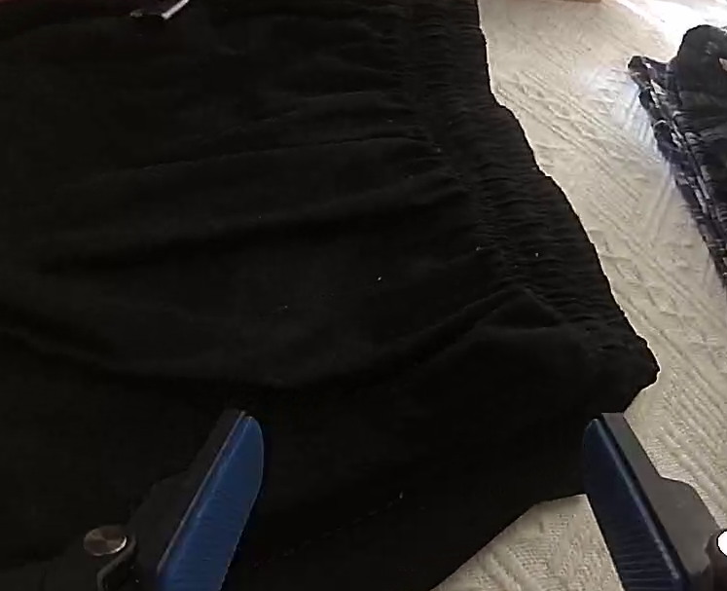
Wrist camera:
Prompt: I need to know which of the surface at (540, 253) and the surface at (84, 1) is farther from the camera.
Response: the surface at (84, 1)

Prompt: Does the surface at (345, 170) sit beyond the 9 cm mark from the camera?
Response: yes

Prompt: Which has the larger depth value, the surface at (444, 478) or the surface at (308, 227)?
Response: the surface at (308, 227)

